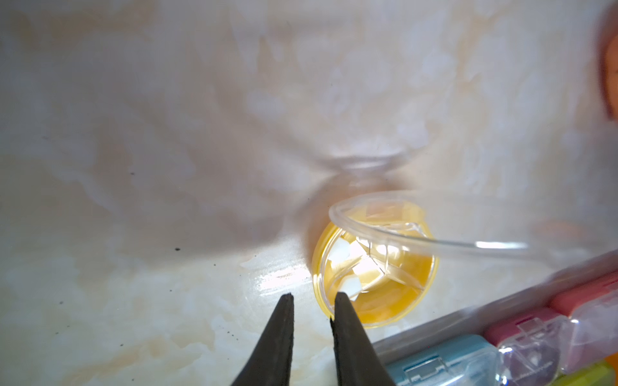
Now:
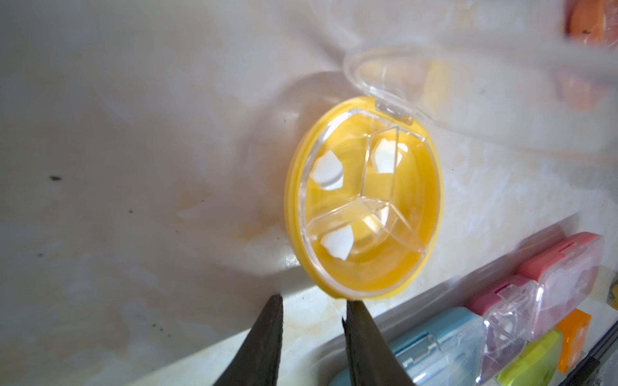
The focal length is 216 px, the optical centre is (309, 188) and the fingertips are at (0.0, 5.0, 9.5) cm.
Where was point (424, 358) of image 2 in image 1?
[431, 376]
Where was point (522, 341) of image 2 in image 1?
[550, 373]
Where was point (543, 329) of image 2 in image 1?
[581, 363]
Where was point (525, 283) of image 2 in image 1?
[552, 318]
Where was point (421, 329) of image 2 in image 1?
[432, 351]
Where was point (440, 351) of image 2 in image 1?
[448, 373]
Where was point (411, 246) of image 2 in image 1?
[410, 284]
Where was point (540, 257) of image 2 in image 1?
[579, 291]
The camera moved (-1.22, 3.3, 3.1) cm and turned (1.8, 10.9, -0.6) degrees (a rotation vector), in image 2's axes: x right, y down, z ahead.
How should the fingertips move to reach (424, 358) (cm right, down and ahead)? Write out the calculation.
Match in image 1: (431, 376)
Lens distortion: small
Without the rotation = (431, 376) rotated by (-1.8, -10.9, 0.6) degrees = (382, 373)
Shift in x = 382 - 424 = -42 px
Pixels from centre = 382 - 309 = 73 px
Depth = (focal length × move right - pixels from centre × move ahead) / shift = (216 × (-1.22) - 73 × 3.1) / (-42) = (-263.52 - 226.3) / (-42) = -489.82 / (-42) = 11.7 cm
Right of the camera ≈ 6.2 cm
Down from the camera ≈ 8.6 cm
Offset = (right, down, depth) - fingertips = (6.2, 8.6, 11.7) - (0.0, 5.0, 9.5) = (6.2, 3.6, 2.2) cm
If I closed now, would that point be between the fingertips? no
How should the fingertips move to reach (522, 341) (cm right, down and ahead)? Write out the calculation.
Match in image 1: (550, 373)
Lens distortion: small
Without the rotation = (550, 373) rotated by (-1.8, -10.9, 0.6) degrees = (476, 355)
Shift in x = 476 - 522 = -46 px
Pixels from centre = 476 - 309 = 167 px
Depth = (focal length × move right - pixels from centre × move ahead) / shift = (216 × (-1.22) - 167 × 3.1) / (-46) = (-263.52 - 517.7) / (-46) = -781.22 / (-46) = 17.0 cm
Right of the camera ≈ 16.8 cm
Down from the camera ≈ 11.4 cm
Offset = (right, down, depth) - fingertips = (16.8, 11.4, 17.0) - (0.0, 5.0, 9.5) = (16.8, 6.4, 7.5) cm
If I closed now, would that point be between the fingertips? no
